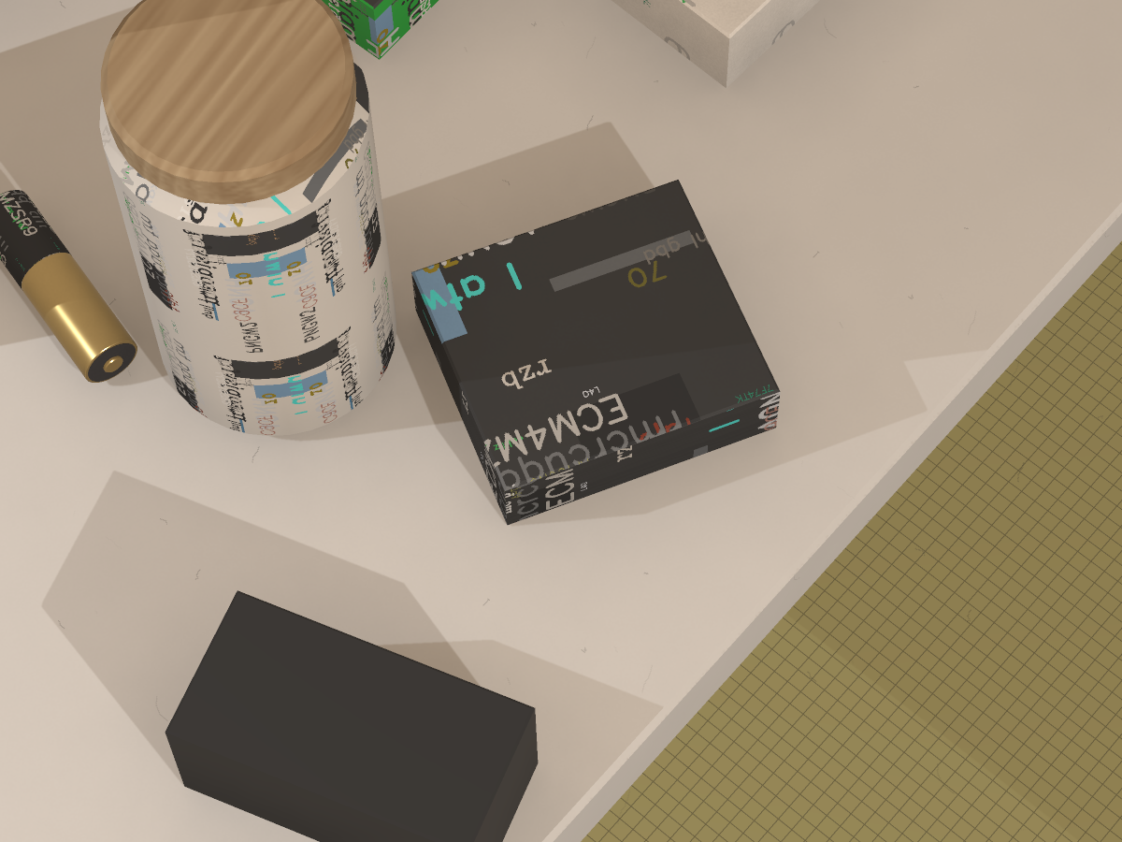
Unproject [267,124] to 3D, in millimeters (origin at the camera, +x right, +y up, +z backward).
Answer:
(-76, 76, -790)

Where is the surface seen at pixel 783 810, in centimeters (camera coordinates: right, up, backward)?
(11.4, -20.0, -157.4)

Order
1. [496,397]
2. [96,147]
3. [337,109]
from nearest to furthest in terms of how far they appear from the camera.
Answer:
[337,109] → [496,397] → [96,147]

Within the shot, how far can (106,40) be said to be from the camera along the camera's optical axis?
0.981 metres

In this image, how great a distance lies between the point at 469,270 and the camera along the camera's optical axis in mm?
913

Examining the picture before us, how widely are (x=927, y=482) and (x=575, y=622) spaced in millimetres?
791

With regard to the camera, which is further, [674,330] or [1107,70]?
[1107,70]

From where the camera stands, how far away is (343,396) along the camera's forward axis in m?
0.903

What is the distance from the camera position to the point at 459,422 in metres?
0.919

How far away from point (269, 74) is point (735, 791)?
2.778 feet

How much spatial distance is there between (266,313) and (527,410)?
0.296 feet

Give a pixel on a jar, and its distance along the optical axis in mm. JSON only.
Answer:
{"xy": [251, 206], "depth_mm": 799}

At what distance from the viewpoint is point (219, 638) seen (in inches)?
33.06

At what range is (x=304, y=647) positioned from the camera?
0.838m

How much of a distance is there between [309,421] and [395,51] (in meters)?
0.140

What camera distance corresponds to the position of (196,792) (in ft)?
2.846

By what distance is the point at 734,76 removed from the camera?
3.176ft

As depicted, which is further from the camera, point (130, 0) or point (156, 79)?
point (130, 0)
